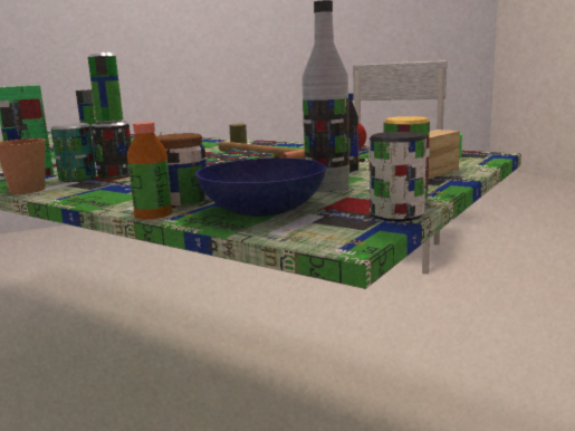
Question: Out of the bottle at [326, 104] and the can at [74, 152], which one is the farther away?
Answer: The can.

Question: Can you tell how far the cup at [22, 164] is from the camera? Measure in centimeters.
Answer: 95.3 cm.

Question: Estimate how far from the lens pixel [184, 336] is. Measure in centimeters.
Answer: 179.5 cm.

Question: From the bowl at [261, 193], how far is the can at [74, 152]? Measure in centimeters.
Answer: 52.3 cm.

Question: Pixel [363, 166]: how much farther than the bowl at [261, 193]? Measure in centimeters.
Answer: 38.3 cm.

